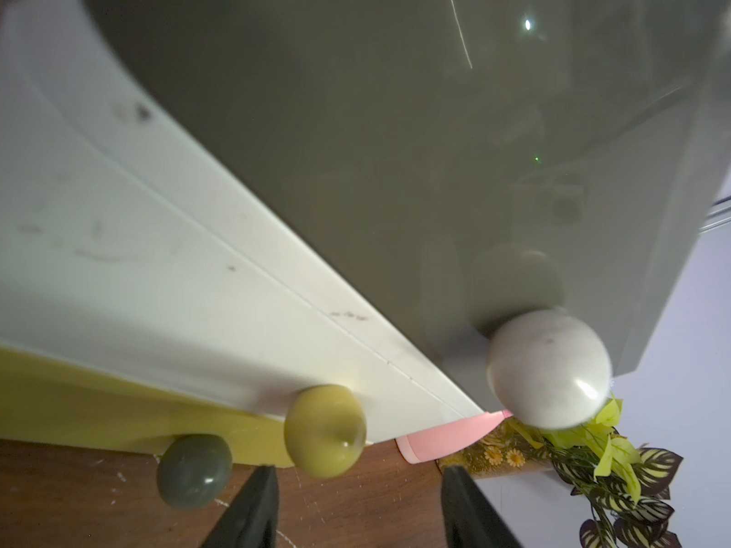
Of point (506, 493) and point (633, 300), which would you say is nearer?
point (633, 300)

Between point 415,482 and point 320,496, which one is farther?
point 415,482

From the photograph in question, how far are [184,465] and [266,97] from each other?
5.41 inches

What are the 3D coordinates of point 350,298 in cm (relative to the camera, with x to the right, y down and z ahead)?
(-0.3, 0.5, 6.8)

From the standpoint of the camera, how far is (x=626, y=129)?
0.047 m

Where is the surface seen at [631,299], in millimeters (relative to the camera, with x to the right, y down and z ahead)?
(72, 7, 82)

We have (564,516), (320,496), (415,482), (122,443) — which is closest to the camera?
(122,443)

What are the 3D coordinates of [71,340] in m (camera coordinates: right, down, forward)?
(-0.066, 0.014, 0.069)

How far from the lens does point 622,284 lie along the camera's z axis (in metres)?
0.076

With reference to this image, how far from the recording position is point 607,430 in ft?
1.234

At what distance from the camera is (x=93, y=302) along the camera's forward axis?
59mm

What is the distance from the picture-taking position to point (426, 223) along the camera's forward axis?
0.054 m

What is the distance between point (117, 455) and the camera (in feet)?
0.452

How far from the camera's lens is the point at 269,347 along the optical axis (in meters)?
0.081

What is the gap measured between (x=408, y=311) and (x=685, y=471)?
65.9 centimetres

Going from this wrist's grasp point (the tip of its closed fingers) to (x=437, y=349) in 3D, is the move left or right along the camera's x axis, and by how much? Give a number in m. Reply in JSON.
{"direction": "right", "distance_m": 0.021}

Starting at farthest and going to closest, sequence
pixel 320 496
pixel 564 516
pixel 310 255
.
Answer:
pixel 564 516 > pixel 320 496 > pixel 310 255

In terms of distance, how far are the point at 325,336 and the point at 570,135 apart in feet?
0.207

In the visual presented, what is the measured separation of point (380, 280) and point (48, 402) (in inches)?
4.18

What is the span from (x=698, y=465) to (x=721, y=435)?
54 mm

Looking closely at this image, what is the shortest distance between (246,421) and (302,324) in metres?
0.077

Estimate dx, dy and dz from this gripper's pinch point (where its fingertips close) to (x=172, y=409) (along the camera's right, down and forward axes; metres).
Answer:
(-0.069, -0.013, 0.014)

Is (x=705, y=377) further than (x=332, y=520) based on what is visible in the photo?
Yes

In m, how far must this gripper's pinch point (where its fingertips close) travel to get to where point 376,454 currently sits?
0.271

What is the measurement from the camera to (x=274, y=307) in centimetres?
6.8

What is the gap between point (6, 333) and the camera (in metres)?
0.064

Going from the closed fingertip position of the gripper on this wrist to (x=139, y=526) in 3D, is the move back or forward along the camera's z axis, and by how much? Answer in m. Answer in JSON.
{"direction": "forward", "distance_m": 0.041}
